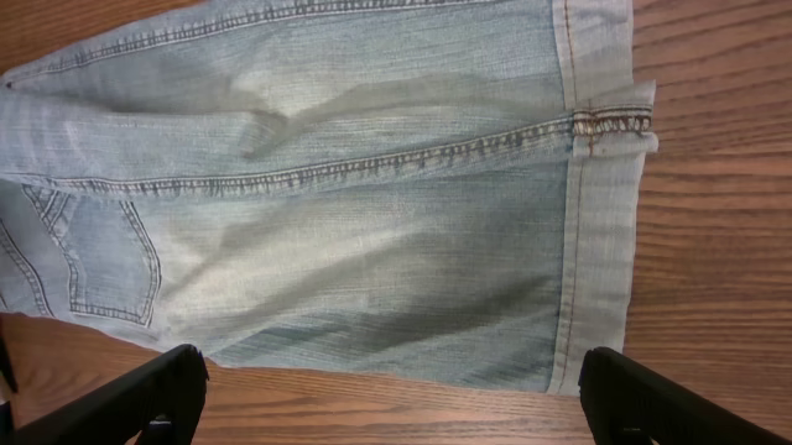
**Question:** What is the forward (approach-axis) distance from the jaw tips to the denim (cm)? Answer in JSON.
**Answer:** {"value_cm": 18.6}

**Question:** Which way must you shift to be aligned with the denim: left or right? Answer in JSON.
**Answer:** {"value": "left"}

